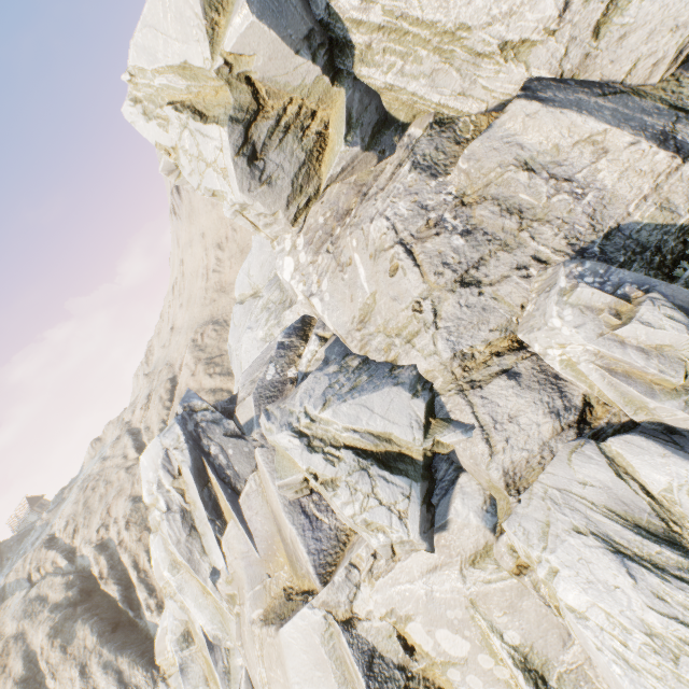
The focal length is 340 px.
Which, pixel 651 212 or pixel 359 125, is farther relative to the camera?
pixel 359 125

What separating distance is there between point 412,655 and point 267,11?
17541 millimetres

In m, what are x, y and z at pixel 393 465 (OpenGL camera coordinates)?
(1.37, -3.39, -9.63)

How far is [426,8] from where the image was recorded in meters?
8.97

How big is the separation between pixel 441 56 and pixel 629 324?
8.80m

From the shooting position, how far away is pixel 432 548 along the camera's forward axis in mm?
9141

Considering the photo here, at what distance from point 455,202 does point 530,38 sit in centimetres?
416

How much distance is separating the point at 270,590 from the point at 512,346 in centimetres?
1115

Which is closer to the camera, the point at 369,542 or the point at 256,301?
the point at 369,542

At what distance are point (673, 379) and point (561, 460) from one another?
2763 millimetres

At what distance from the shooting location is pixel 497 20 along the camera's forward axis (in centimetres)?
865

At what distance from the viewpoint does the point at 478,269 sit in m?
9.55

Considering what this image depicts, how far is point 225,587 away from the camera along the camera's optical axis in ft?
41.8

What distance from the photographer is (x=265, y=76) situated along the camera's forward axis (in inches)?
424

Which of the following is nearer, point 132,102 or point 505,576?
point 505,576

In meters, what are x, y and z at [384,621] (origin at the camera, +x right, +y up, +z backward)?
(1.11, -7.62, -9.47)

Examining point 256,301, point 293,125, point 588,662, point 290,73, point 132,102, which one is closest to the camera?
point 588,662

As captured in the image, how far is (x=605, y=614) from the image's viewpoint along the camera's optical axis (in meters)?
6.62

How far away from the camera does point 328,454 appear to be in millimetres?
10039

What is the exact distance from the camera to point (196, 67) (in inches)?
440

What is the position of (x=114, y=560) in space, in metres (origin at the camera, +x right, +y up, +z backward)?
(-14.68, -13.78, -22.00)

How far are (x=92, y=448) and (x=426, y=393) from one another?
2155 inches

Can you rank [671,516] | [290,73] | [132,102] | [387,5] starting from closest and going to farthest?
[671,516] < [387,5] < [290,73] < [132,102]
